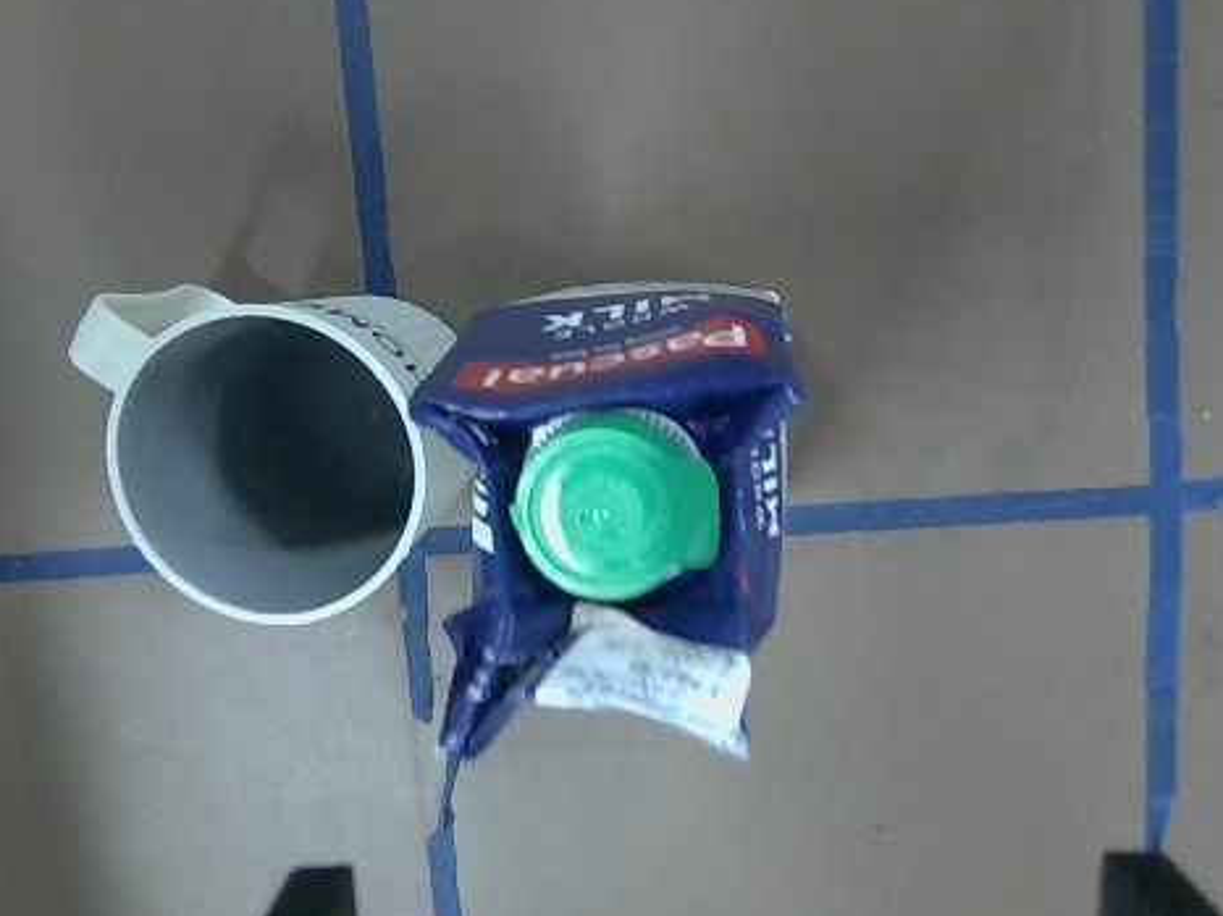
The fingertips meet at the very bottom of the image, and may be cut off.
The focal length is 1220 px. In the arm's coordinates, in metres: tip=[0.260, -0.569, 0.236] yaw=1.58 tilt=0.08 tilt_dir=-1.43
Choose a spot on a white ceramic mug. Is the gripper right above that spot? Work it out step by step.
White ceramic mug: pixel (276, 478)
Where the gripper would land: (733, 542)
Gap right in the picture: about -0.143 m
Gap up in the picture: about 0.026 m
Picture right, in the arm's axes = (cos(yaw), sin(yaw)) = (cos(1.58), sin(1.58)) = (-0.009, 1.000)
Picture up, in the arm's axes = (-sin(yaw), cos(yaw)) = (-1.000, -0.009)
Move = gap right * picture right + gap up * picture up = -0.143 * (-0.009, 1.000) + 0.026 * (-1.000, -0.009) = (-0.025, -0.143) m
Target = tip + move = (0.260, -0.569) + (-0.025, -0.143) = (0.235, -0.712) m
Distance to move = sqrt((-0.025)^2 + (-0.143)^2) = 0.145 m
Lined up (within 0.02 m)? 0.145 >= 0.02, so no
